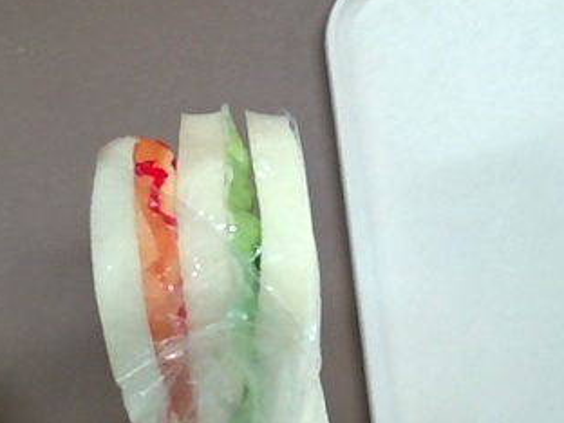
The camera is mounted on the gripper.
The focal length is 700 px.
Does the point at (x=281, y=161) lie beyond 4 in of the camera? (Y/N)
Y
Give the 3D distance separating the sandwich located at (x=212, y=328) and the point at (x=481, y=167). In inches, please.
I get 8.4 in.
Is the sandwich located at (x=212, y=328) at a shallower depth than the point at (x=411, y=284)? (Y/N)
Y
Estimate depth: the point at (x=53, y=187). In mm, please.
335 mm, roughly.
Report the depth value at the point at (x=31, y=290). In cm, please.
Somewhere near 33.6 cm.
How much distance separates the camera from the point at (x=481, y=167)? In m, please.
Maybe 0.323 m.
